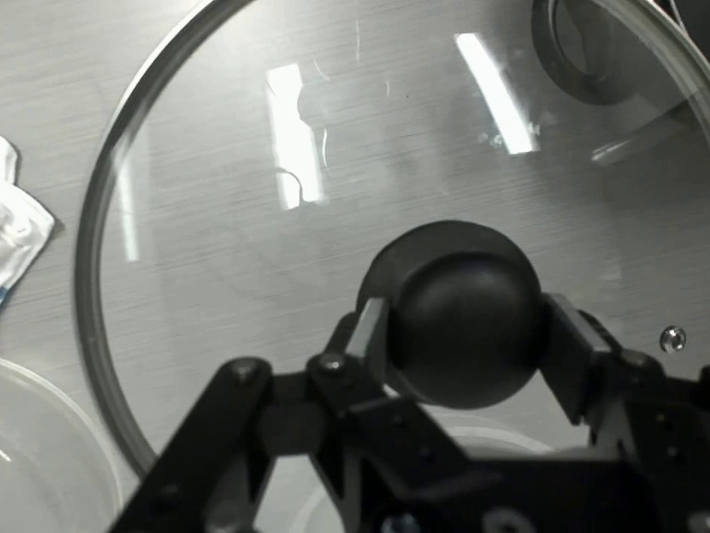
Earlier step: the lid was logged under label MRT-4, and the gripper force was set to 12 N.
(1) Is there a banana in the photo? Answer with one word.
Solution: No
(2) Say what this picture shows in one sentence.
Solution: A black gripper grasps the round black knob on a clear glass lid over a grey, brushed metal-looking surface.
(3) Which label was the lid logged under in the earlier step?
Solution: The lid was logged under label MRT-4.
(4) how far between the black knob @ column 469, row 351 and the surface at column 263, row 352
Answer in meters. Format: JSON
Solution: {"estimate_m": 0.288}
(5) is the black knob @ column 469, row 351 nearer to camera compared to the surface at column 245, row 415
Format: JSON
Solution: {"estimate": false}
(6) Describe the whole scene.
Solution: A robot gripper with black jaws is holding the round black knob of a clear glass lid with a grey rim. The lid is above a brushed metal-looking surface, and bright lights reflect in the glass. Part of a clear round item is at the lower left, and a crumpled white item is at the left edge.
